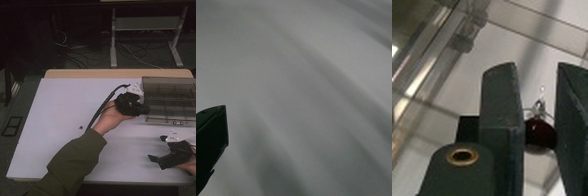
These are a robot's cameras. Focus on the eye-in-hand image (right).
Q: Depth of the surface at <510, 43> from the viewer? Give it in meters.
A: 0.278 metres
Q: From the surface at <524, 106>, how far is the surface at <510, 43>? Give it in meters.
A: 0.053 metres
Q: The surface at <524, 106> is how far from the camera? Give it in meters.
A: 0.249 metres
Q: For my depth test, please say which of the surface at <426, 27> and the surface at <434, 114> is the farther object.
A: the surface at <426, 27>
Q: what is distance of the surface at <478, 86> to the camera
Give it in meters.
A: 0.255 metres
Q: Report the point-to-point distance between the surface at <478, 86> and the surface at <506, 18>. Give it in meters.
A: 0.076 metres
Q: How far into the scene is the surface at <492, 79>, counting from the camera? Give it in meters.
A: 0.099 metres
Q: what depth is the surface at <506, 18> at
Give it in meters.
A: 0.189 metres
